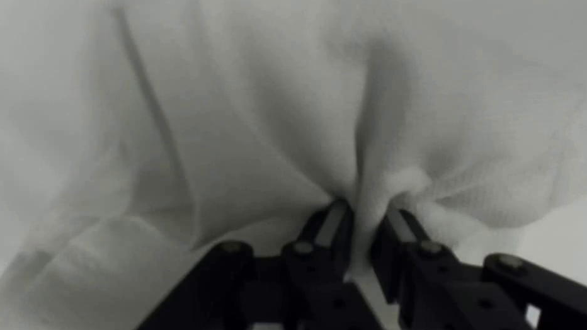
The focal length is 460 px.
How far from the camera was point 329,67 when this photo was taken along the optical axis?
0.471ft

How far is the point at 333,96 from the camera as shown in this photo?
145 mm

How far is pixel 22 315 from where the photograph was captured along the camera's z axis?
0.149 metres

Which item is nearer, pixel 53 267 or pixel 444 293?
pixel 444 293

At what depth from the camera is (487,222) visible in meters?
0.162

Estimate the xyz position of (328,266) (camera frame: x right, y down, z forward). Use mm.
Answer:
(9, 25, 115)

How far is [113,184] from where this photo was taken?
152mm

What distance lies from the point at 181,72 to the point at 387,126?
2.59 inches

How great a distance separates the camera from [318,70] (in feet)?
0.466

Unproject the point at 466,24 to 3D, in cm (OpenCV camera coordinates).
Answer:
(5.5, -4.5, 15.1)

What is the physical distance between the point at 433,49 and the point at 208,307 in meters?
0.101

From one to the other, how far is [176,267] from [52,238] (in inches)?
1.68

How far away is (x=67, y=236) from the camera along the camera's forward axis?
0.152 m

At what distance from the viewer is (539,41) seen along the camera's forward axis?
6.12 inches

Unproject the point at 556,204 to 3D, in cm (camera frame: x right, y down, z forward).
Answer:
(9.4, 1.5, 17.0)

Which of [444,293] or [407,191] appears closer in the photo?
[444,293]

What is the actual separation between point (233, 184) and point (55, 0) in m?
0.077

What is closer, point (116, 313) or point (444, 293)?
point (444, 293)

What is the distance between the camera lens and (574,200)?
6.94 inches

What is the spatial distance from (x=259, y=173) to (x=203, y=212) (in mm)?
23

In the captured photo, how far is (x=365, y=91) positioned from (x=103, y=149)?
0.088 meters
